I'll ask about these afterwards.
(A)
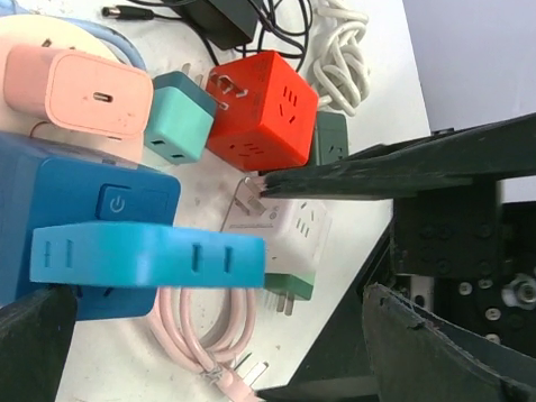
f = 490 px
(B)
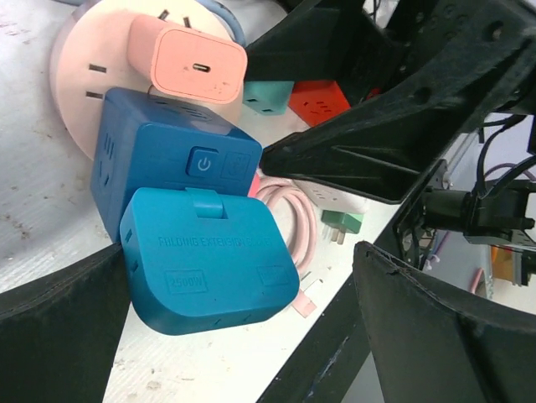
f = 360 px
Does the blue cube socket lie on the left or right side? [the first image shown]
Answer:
left
